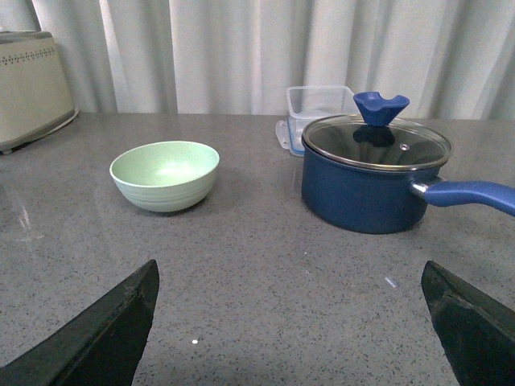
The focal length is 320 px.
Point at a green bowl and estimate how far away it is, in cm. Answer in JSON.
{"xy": [164, 174], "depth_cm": 46.2}
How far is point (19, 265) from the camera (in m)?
0.321
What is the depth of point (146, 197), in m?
0.362
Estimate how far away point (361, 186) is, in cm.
33.4
